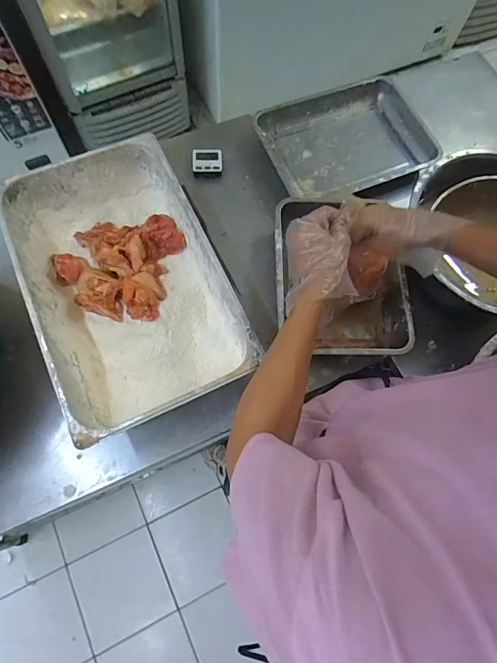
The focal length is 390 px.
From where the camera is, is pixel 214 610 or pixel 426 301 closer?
pixel 426 301

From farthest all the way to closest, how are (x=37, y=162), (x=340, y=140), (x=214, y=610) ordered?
(x=37, y=162) → (x=214, y=610) → (x=340, y=140)

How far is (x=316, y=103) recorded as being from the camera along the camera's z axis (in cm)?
96.9

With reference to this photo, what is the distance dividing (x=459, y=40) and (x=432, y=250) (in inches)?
89.09

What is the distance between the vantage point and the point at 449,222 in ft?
1.768

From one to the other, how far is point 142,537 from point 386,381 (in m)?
1.363

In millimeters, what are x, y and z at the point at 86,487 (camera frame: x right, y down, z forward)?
(-295, 285, 706)

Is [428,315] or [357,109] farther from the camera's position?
[357,109]

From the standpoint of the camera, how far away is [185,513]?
5.090 feet

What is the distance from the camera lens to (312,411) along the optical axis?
1.825ft

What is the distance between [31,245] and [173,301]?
32.3 centimetres

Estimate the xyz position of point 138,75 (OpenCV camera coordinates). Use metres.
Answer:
(-0.508, -1.187, 1.825)

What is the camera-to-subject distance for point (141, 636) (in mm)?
1414

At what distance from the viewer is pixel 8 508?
69.5 cm

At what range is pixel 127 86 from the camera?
1.834 m

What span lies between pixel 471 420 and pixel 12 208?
2.774 ft

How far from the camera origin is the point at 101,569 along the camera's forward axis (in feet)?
4.852

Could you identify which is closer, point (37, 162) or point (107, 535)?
point (107, 535)

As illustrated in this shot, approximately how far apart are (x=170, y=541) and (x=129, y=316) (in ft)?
3.769

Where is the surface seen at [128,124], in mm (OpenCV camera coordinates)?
(-602, -1043, 1980)

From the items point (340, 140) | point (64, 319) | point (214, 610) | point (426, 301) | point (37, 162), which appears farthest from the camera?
point (37, 162)

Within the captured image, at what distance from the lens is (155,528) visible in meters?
1.536

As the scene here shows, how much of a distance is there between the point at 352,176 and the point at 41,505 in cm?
95.2
